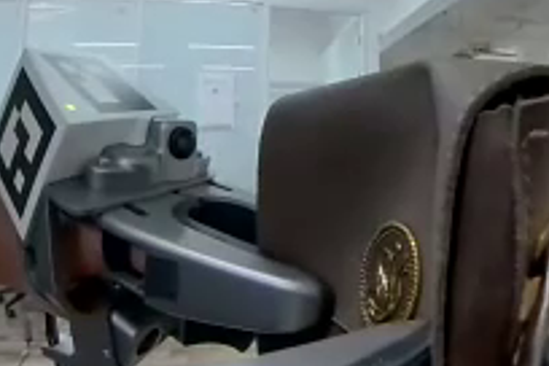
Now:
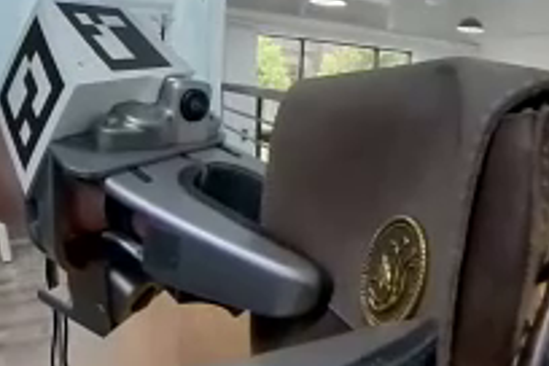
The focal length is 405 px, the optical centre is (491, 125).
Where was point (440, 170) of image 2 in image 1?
moved
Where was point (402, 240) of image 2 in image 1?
moved
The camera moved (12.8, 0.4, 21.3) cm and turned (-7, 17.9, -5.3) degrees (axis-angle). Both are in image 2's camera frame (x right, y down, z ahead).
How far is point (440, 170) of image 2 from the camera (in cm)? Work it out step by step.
Match in image 1: it moved, so can't triangulate
Estimated depth ≈ 11.2 cm
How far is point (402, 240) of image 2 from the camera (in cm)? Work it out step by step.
Match in image 1: it moved, so can't triangulate
Estimated depth ≈ 11.7 cm
